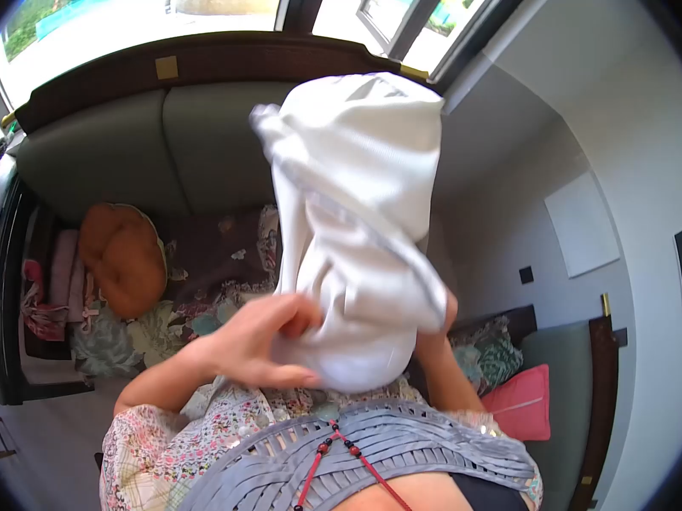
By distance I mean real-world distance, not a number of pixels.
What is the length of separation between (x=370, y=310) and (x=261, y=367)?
0.106 m

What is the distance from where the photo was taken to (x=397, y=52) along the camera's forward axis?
719 millimetres

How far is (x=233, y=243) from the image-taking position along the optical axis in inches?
33.28

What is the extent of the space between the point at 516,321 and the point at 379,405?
1346 mm

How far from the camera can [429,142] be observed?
0.906ft

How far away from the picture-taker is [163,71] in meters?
0.418

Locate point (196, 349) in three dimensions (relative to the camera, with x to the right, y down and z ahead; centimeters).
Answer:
(-14.3, 9.4, 22.0)

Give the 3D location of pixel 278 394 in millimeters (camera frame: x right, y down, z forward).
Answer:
(-60, 135, 224)

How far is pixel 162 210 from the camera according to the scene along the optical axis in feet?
2.439

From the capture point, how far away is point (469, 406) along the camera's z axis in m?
0.310

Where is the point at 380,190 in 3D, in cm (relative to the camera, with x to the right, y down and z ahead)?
(3.8, -6.1, 24.2)

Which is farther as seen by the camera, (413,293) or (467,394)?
(467,394)

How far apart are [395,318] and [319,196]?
0.122 meters

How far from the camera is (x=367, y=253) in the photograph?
211mm

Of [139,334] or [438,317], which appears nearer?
[438,317]

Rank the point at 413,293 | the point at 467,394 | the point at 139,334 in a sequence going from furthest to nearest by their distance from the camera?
the point at 139,334
the point at 467,394
the point at 413,293

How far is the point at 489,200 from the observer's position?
1.182 meters

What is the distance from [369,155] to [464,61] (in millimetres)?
801

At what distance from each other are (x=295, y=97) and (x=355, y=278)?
0.316 m

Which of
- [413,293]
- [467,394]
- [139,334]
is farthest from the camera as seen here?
[139,334]

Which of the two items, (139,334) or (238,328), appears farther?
(139,334)

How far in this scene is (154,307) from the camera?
0.696 m

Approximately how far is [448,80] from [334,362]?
0.966 metres
